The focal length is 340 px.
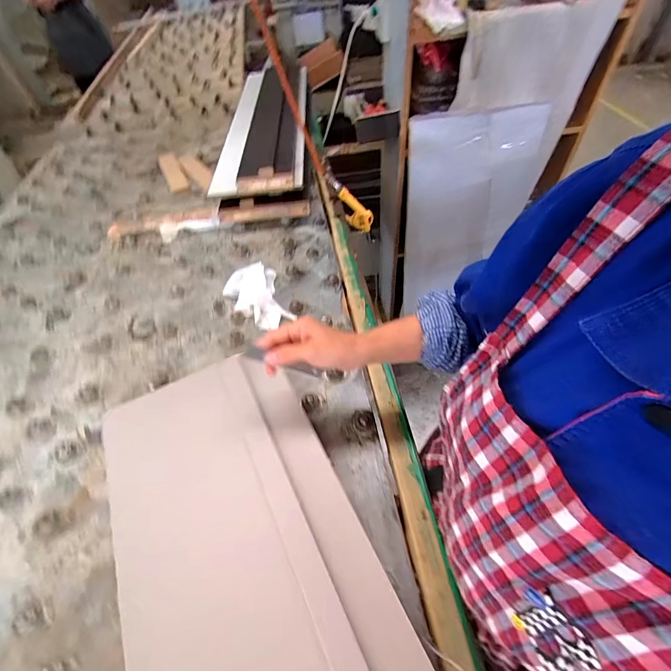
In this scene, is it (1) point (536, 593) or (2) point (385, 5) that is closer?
(1) point (536, 593)

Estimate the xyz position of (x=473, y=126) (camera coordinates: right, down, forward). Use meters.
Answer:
(0.395, -0.594, 0.988)

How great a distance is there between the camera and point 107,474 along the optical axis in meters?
0.484

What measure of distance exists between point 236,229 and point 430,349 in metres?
0.592

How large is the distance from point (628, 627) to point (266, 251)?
29.86 inches

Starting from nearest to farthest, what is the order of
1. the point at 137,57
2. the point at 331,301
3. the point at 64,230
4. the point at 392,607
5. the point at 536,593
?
the point at 536,593, the point at 392,607, the point at 331,301, the point at 64,230, the point at 137,57

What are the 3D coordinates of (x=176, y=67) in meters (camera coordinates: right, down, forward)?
(-0.822, -1.386, 1.871)

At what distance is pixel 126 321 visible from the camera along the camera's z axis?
2.196 feet

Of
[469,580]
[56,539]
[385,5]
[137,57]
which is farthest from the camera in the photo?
[137,57]

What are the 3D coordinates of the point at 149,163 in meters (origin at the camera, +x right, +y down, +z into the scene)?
(-0.571, -0.526, 1.103)

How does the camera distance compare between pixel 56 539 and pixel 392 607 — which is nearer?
pixel 392 607

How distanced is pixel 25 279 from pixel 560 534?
1.016 m

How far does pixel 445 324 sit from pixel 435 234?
2.737 ft

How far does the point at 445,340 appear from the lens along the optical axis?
1.340 feet

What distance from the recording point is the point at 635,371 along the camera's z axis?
0.162 metres

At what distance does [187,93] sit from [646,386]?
6.210ft

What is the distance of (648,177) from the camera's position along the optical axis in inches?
7.25

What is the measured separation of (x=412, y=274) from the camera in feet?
3.926

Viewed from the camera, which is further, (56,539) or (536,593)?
(56,539)

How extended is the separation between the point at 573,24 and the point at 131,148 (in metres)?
1.382

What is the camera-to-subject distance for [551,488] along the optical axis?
0.192 metres

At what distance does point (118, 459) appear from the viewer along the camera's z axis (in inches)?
19.34

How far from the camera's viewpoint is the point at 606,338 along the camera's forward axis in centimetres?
17.9
